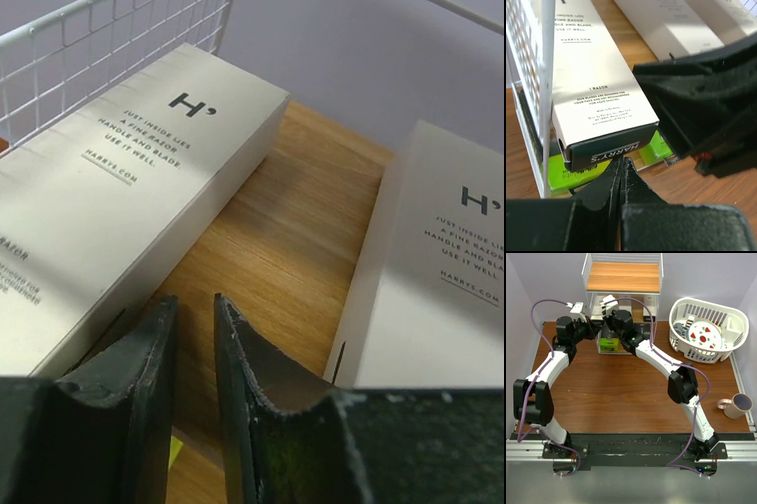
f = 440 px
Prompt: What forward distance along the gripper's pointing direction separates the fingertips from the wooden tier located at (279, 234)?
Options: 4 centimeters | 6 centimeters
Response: 4 centimeters

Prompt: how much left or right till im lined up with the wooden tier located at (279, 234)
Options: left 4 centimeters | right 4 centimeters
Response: right 4 centimeters

